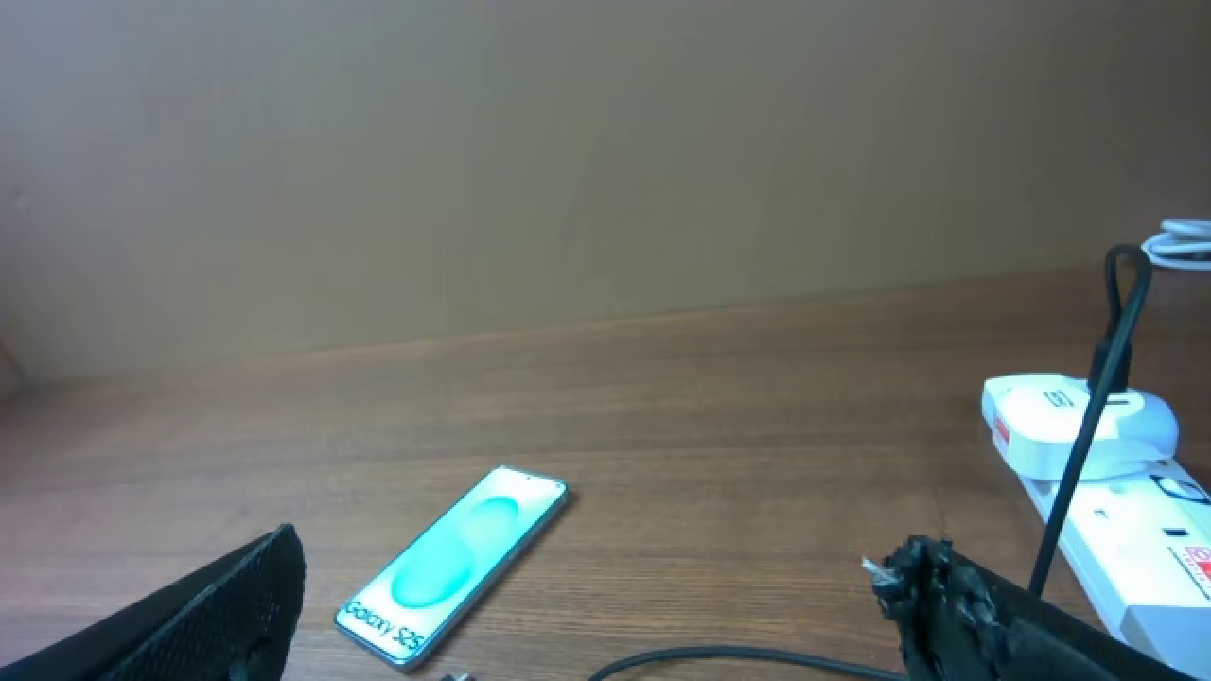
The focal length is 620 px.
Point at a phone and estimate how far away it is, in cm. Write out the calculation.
Position in the image: (413, 602)
Opposite edges: (369, 647), (541, 475)
Size in the image = √((541 - 369)² + (647 - 475)²) = 243 px
Real size ≈ 14.3 cm
Depth = focal length · real size / size in the image = 620 · 14.3 / 243 = 36.5 cm
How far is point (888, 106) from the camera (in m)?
0.51
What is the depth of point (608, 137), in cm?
57.0
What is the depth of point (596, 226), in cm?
61.1
